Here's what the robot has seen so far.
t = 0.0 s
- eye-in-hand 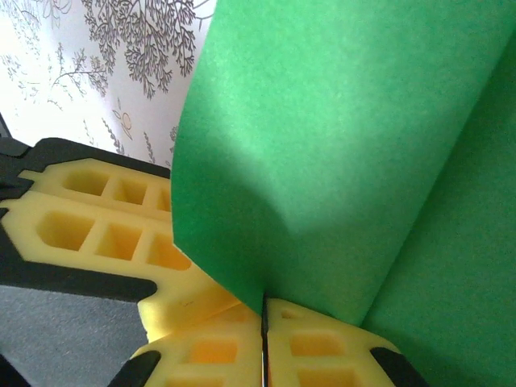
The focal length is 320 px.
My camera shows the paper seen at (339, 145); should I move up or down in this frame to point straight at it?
Up.
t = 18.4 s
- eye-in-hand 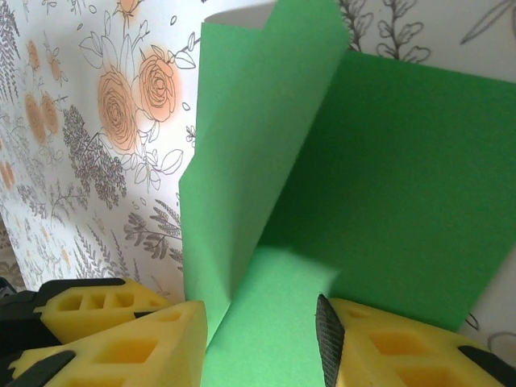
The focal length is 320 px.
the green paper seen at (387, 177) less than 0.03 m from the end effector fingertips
Nope.
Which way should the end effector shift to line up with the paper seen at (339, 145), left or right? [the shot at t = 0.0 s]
Right.
